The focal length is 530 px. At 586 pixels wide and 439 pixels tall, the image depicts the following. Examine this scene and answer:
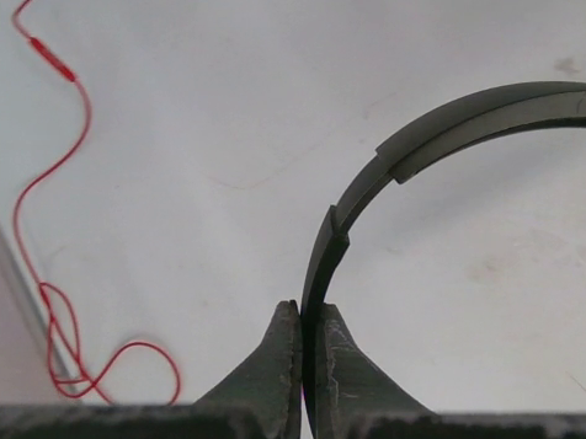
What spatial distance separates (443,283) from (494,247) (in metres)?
0.044

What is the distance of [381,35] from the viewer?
0.389 metres

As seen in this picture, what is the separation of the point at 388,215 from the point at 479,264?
0.075 metres

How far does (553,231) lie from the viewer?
0.356 m

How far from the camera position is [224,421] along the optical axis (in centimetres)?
3.4

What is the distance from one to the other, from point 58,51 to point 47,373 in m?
0.326

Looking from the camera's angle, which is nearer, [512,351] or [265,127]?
[512,351]

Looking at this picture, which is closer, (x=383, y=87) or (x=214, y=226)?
(x=383, y=87)

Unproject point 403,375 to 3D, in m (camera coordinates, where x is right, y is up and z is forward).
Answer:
(0.085, -0.121, 0.399)

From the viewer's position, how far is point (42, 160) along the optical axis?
1.665ft

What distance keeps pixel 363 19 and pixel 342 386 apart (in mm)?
357

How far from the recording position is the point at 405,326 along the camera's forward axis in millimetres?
396

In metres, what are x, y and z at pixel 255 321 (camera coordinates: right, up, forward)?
(-0.031, -0.086, 0.441)

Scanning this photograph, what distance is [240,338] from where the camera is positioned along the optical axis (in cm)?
44.7

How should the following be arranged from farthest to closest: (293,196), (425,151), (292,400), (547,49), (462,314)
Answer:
(293,196) > (462,314) > (547,49) > (425,151) > (292,400)

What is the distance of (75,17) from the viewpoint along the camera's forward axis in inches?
19.03

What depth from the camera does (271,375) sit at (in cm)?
9.0

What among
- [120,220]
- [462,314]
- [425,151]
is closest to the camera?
[425,151]

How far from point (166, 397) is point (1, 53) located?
356mm

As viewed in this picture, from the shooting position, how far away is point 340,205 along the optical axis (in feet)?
0.413

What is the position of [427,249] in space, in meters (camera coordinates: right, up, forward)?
(0.100, -0.022, 0.387)

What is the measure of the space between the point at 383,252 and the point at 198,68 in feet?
0.697
